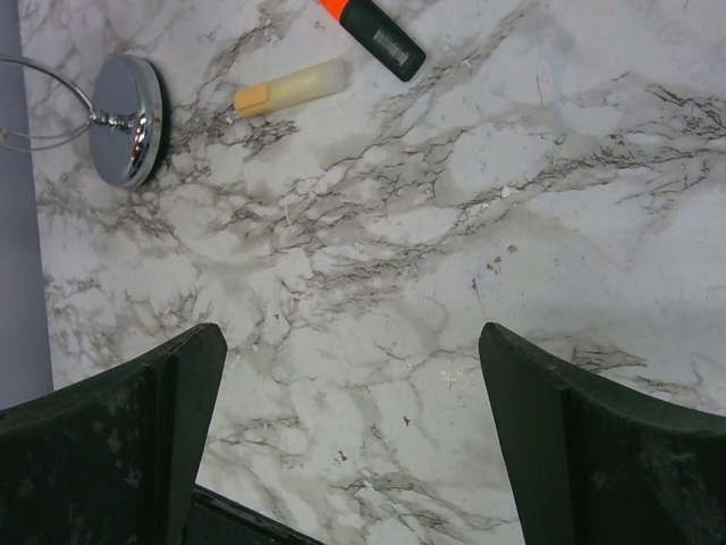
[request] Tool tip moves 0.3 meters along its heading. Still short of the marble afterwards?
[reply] Nope
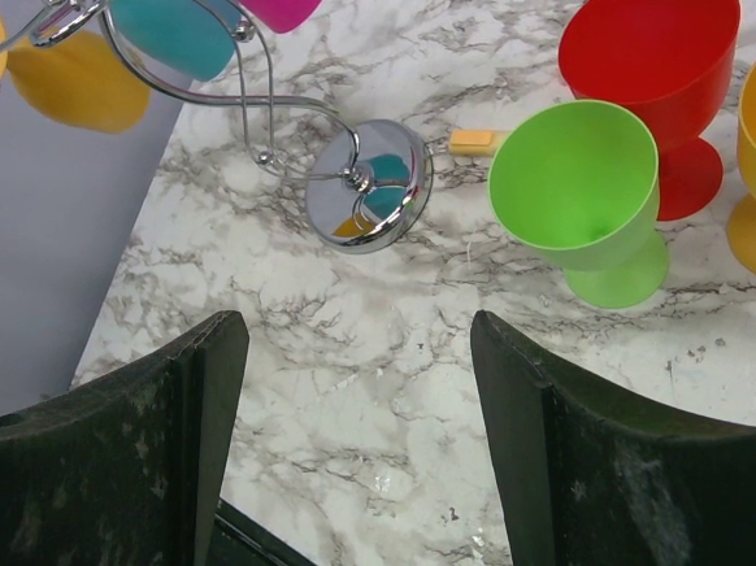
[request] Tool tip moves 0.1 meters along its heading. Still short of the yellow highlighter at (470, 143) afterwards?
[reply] Yep
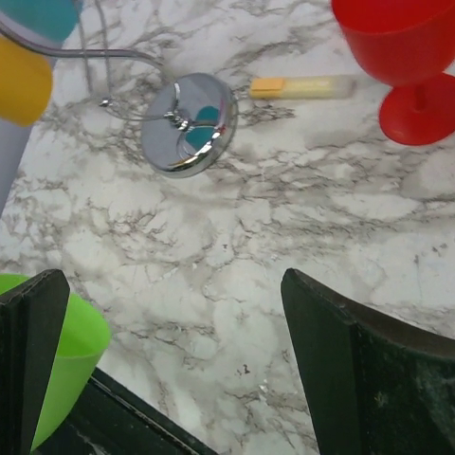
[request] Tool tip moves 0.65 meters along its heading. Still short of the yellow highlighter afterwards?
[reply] Nope
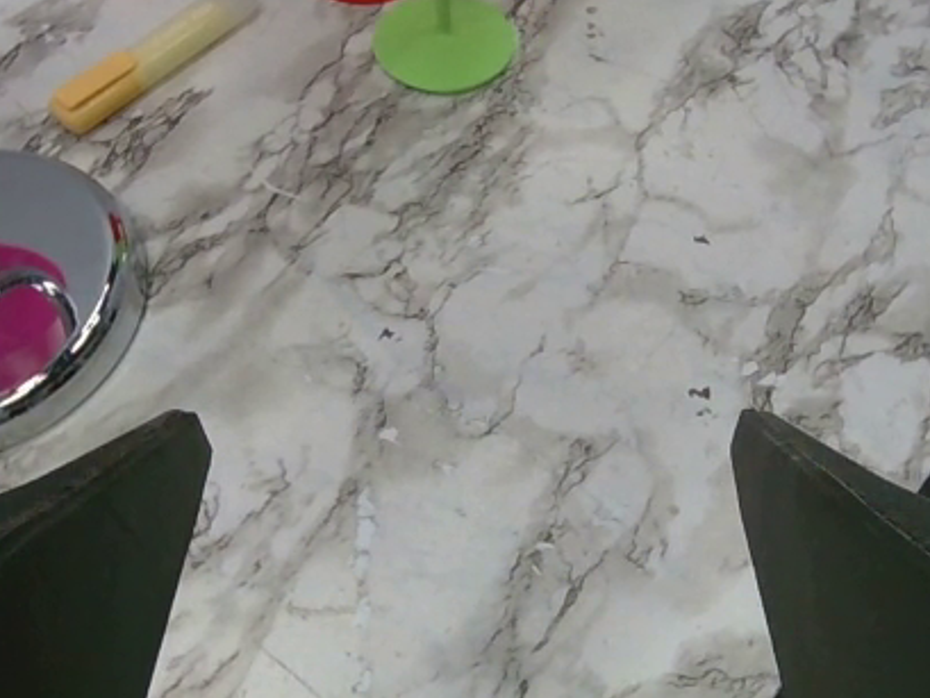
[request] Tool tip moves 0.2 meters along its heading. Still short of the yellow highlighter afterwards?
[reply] Yep
